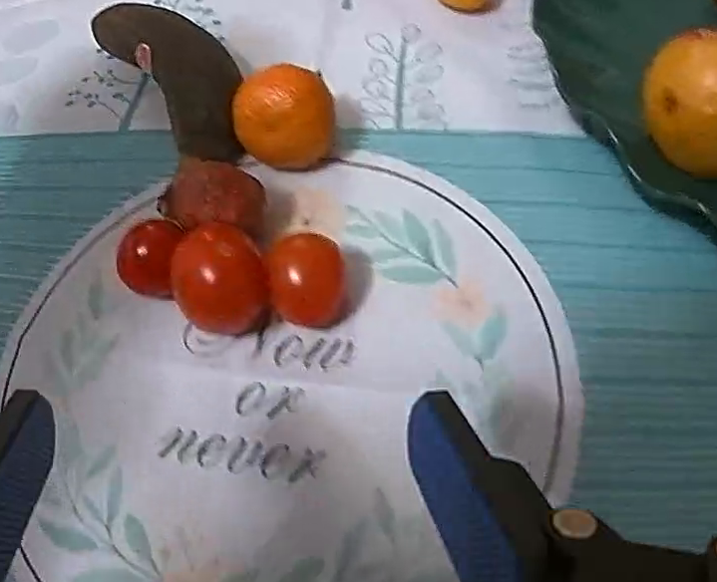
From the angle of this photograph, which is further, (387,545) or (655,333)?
(655,333)

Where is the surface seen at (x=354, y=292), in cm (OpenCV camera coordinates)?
(-0.1, 0.1, 20.7)

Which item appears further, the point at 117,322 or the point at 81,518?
the point at 117,322

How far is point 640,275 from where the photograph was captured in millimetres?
199

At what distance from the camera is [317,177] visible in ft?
0.77

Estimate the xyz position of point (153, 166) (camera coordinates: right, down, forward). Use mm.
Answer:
(-87, -53, 247)

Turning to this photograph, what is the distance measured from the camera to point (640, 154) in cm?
19.9

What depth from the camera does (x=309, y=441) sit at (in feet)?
0.60

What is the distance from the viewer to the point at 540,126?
237 millimetres

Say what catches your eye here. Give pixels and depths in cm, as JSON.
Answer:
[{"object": "dark green leaf-shaped plate", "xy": [607, 20], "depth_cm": 25.4}, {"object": "reddish-brown fruit", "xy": [218, 198], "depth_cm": 19.8}, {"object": "yellow-orange fruit", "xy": [707, 102], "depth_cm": 17.7}, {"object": "tangerine", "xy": [283, 115], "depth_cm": 21.1}, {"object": "blackened banana", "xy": [179, 80], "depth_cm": 23.8}]

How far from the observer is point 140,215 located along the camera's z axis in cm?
23.4

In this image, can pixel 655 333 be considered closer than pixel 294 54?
Yes

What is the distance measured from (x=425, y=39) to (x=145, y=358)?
0.630ft

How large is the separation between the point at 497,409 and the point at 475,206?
0.08 meters

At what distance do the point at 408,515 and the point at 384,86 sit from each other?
17.8 centimetres

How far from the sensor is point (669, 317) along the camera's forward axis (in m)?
0.19

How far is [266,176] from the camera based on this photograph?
237mm

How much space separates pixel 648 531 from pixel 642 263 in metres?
0.09
